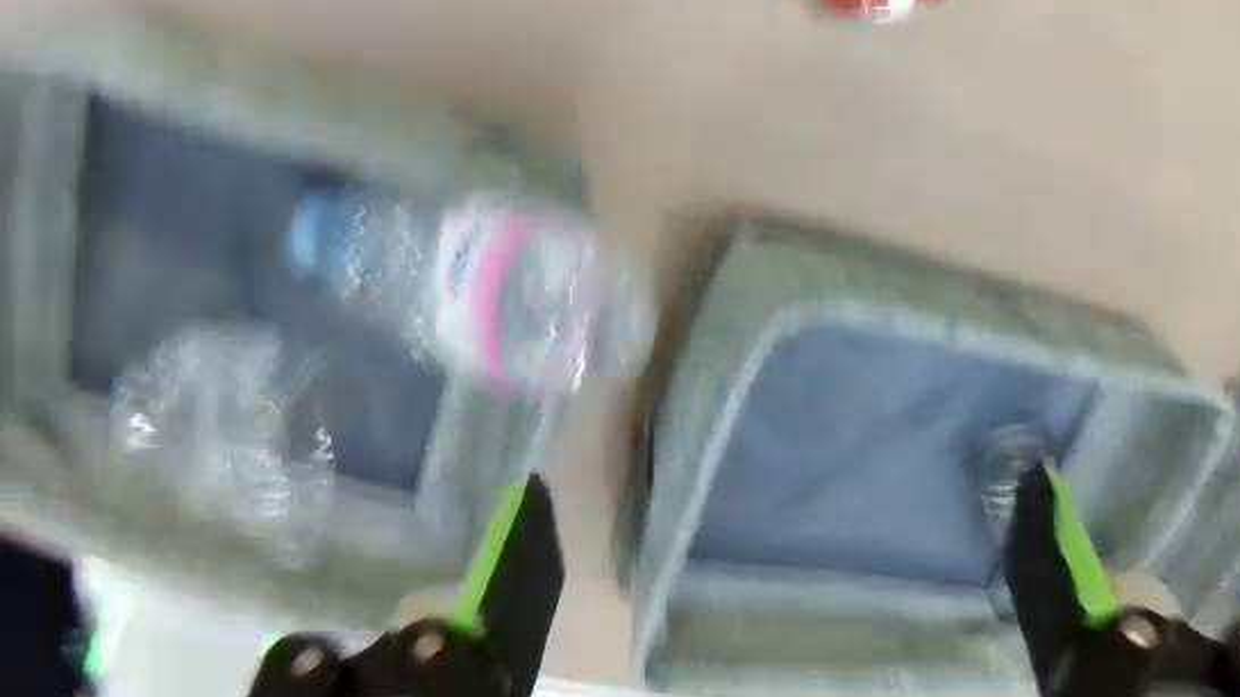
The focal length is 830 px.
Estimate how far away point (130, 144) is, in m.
0.30
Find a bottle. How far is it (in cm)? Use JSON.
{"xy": [503, 291], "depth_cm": 24.1}
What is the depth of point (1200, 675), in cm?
8.7
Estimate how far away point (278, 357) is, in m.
0.34
